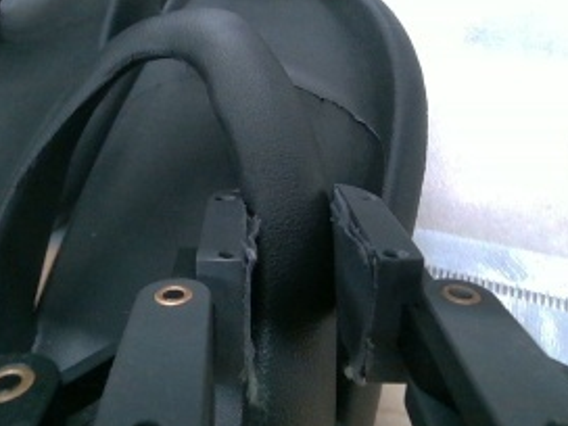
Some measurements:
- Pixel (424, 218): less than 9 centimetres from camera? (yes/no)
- no
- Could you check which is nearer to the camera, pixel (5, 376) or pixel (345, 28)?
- pixel (5, 376)
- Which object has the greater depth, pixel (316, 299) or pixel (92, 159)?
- pixel (92, 159)
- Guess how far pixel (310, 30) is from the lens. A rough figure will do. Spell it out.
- eighteen centimetres
